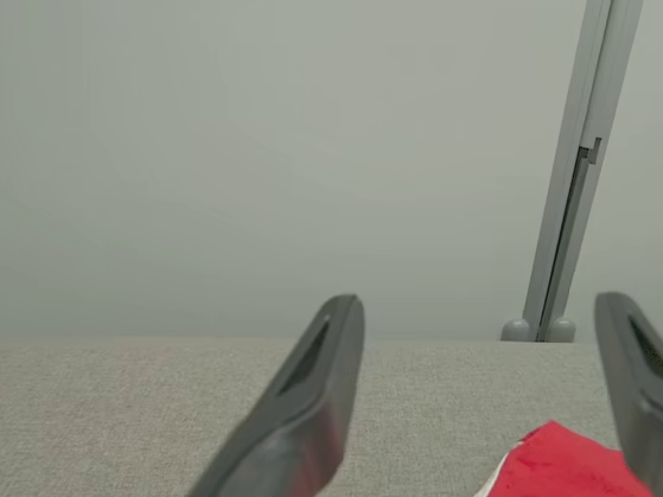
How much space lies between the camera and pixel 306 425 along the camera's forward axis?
3.04 inches

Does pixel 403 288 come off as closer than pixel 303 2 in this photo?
No

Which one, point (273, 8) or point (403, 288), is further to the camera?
point (403, 288)

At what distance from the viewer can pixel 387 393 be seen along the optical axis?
1.342ft

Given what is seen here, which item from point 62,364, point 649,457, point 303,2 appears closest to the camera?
point 649,457

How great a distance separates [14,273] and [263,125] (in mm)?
334

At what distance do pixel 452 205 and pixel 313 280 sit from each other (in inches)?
7.79

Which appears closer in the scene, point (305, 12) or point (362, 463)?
point (362, 463)

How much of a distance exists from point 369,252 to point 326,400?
0.665 m

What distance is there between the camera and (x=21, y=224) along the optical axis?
745mm

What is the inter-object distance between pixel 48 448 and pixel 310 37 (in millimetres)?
462

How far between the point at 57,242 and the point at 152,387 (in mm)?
389

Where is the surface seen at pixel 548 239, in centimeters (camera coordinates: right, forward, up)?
(28.3, 73.1, 1.4)

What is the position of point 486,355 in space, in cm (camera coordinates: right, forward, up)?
(12.6, 46.6, -8.9)

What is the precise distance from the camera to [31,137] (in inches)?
27.80

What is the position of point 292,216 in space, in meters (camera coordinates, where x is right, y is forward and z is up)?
(-0.043, 0.730, 0.038)

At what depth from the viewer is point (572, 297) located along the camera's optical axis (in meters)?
0.774

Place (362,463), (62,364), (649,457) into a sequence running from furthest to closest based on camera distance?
(62,364) > (362,463) > (649,457)

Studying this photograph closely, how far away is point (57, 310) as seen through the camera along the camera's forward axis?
0.785 m

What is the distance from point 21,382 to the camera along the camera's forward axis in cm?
43.6

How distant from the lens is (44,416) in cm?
39.5

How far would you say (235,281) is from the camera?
765 millimetres

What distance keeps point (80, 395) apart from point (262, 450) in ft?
1.243
